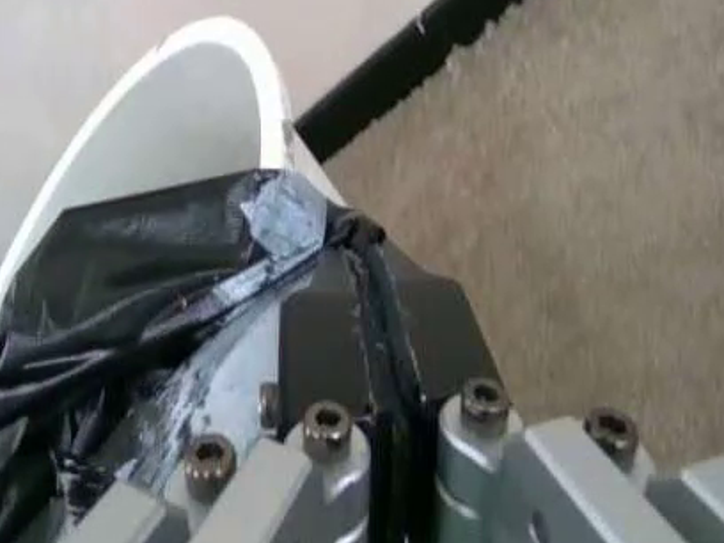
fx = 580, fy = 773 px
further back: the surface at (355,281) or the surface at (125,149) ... the surface at (125,149)
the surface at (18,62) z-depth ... 21 in
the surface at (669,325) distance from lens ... 15 in
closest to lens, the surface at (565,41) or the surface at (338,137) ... the surface at (565,41)
